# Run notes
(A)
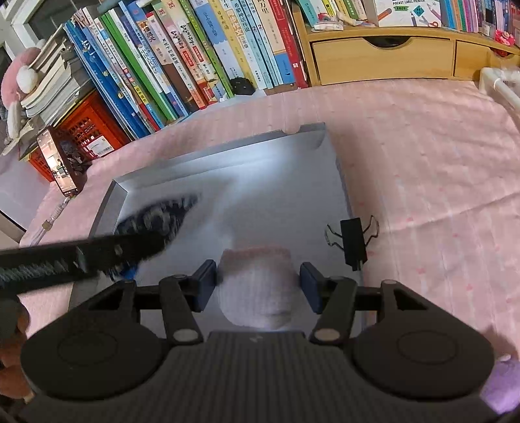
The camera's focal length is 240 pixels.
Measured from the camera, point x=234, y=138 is 0.322 m away.
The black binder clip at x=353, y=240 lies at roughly 0.155 m from the camera.
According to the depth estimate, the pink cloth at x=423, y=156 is 0.209 m from the camera.
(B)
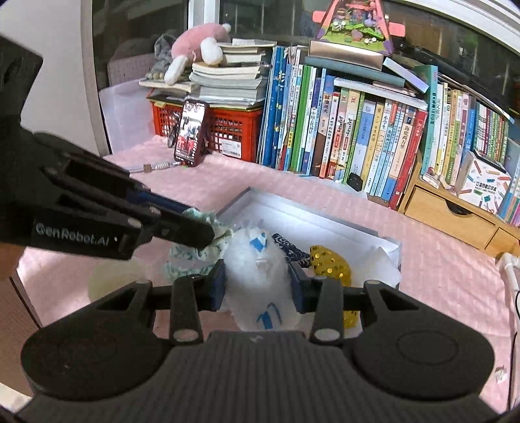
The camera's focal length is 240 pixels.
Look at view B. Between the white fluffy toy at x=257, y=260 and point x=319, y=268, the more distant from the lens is point x=319, y=268.
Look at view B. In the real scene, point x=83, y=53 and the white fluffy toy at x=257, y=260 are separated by 0.665 m, point to point.
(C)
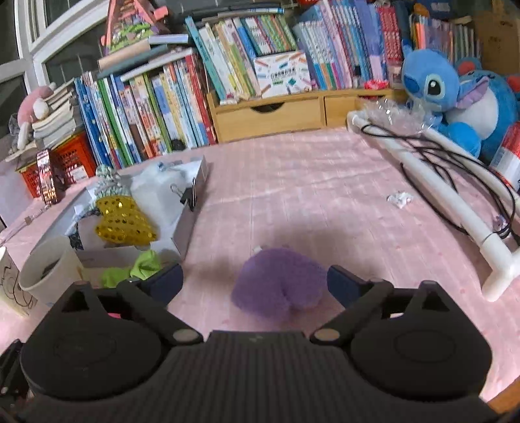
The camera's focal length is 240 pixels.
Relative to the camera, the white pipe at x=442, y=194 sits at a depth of 0.213 m.
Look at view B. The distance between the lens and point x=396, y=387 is 0.032 m.
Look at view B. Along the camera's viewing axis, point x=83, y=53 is 0.402 m out.
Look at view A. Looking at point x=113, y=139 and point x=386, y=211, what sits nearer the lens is point x=386, y=211.
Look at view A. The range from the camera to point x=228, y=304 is 0.121 m.
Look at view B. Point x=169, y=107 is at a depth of 0.631 m.
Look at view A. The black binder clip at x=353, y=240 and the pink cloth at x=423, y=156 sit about 0.144 m from each other.
